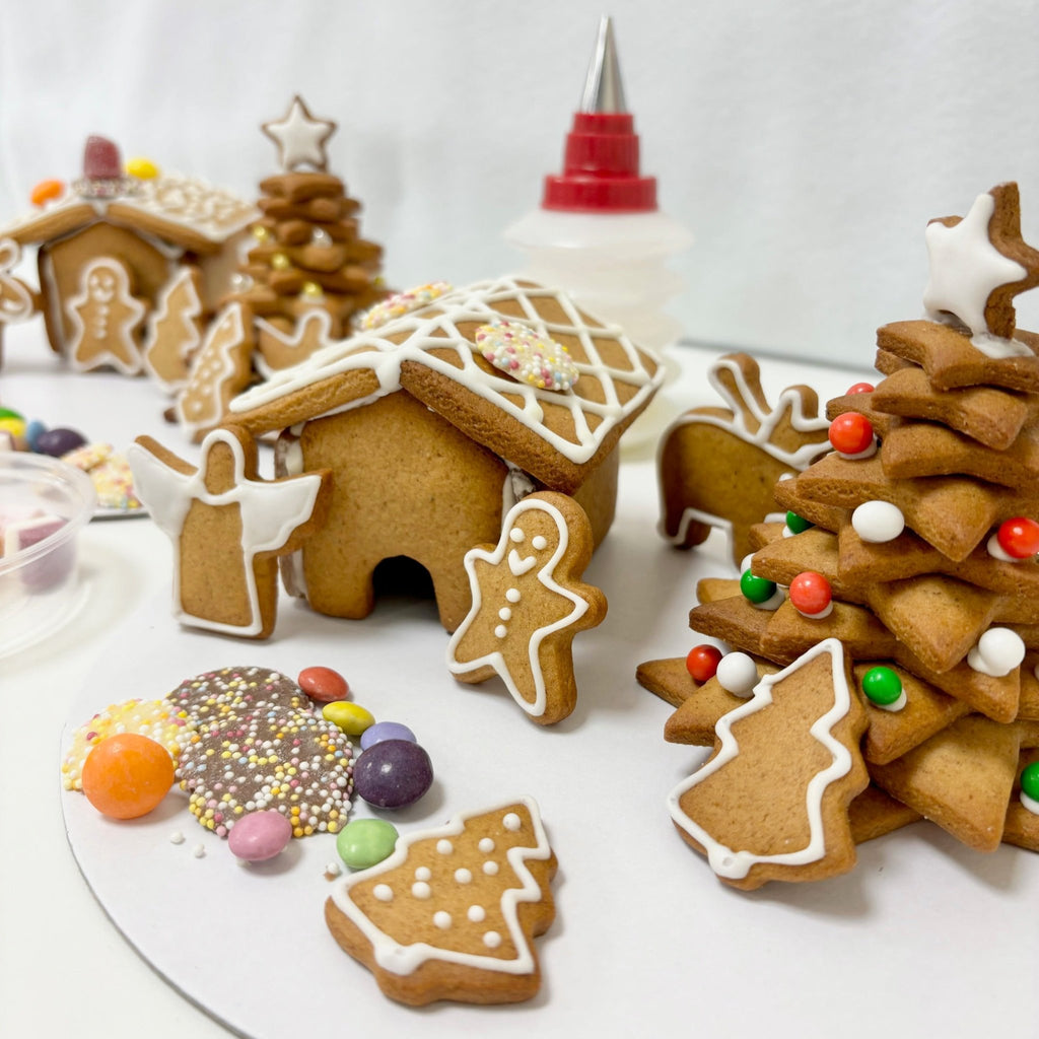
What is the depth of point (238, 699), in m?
0.338
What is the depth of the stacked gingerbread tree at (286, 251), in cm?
55.2
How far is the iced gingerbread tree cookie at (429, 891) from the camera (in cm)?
26.9
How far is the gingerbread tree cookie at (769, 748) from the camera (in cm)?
29.1
